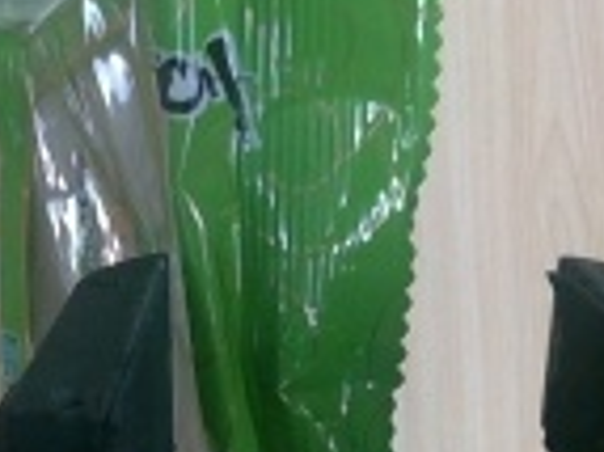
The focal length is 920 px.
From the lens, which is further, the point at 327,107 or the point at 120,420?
the point at 327,107

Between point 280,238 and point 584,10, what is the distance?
0.236 metres

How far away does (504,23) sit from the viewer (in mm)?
290

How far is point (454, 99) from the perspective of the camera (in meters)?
0.282

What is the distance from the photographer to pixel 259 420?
0.101 m

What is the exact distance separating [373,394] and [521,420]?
0.215 metres

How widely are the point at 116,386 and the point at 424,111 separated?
4.5cm

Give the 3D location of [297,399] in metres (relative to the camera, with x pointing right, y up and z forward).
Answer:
(-0.001, -0.019, 0.100)

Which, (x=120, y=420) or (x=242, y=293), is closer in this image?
(x=120, y=420)

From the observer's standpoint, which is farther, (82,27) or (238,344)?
(82,27)

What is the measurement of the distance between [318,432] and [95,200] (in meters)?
0.048

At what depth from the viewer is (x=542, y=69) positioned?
0.977 ft

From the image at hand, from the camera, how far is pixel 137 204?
0.100 m

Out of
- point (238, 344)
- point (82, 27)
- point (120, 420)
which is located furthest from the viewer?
point (82, 27)

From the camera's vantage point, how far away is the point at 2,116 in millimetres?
214

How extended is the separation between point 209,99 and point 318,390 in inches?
1.34

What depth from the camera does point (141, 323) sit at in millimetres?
83

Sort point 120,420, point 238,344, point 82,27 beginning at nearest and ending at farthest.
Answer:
point 120,420, point 238,344, point 82,27

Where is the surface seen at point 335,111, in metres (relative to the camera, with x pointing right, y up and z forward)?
(0.004, 0.012, 0.101)

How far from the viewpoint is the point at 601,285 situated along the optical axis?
0.093 meters

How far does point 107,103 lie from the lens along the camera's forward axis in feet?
0.360

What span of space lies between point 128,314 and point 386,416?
2.9 centimetres

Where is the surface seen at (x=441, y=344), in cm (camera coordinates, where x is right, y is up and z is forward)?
(4.3, -3.7, 28.2)
